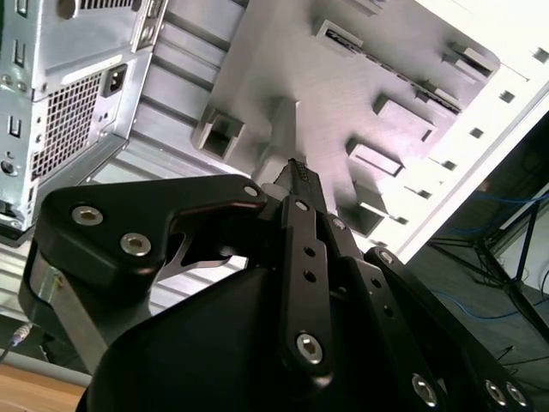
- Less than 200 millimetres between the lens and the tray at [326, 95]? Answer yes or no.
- No.
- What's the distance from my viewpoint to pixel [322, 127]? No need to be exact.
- 327 millimetres.
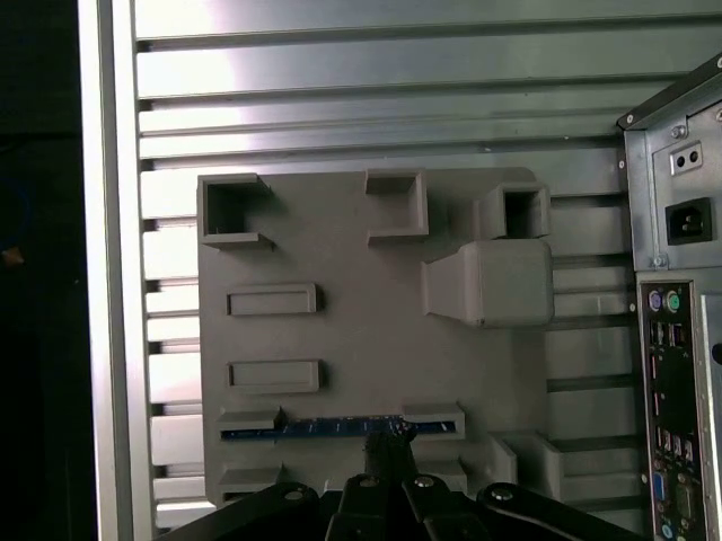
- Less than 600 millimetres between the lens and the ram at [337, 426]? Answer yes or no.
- Yes.
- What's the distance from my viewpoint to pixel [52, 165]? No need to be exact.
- 1085 millimetres.
